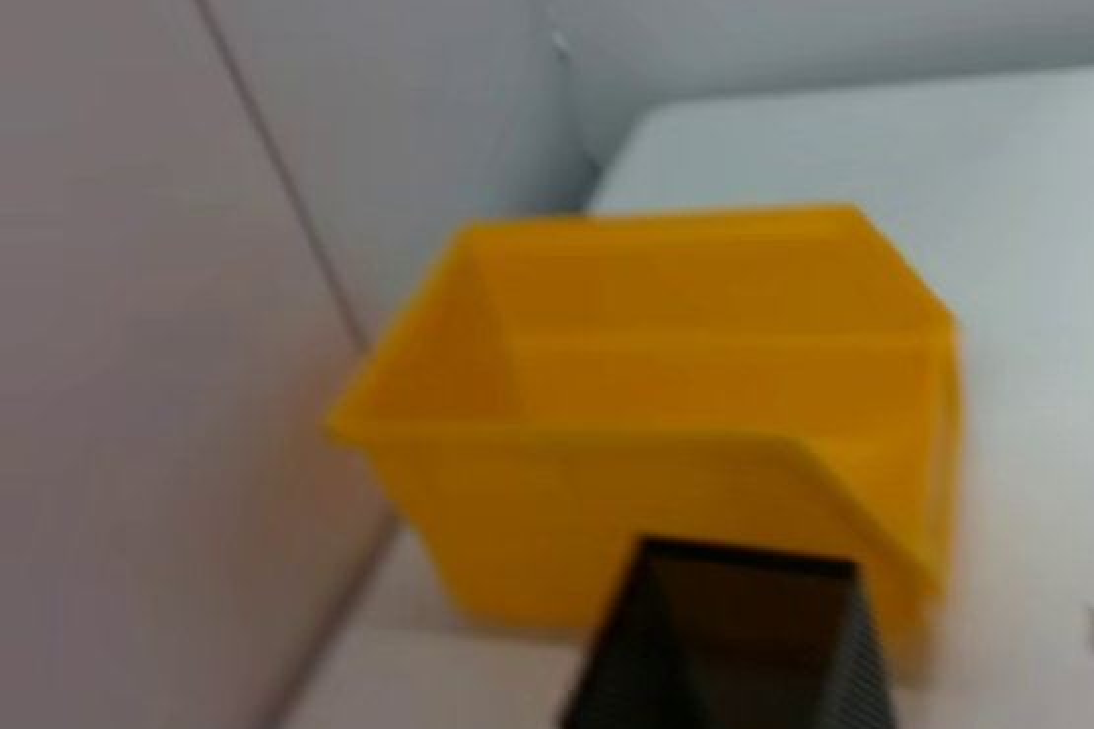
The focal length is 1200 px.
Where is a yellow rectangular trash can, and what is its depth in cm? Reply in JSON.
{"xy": [594, 383], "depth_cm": 56.8}
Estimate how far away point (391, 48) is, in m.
0.634
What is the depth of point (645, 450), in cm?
41.0
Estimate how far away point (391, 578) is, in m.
0.551
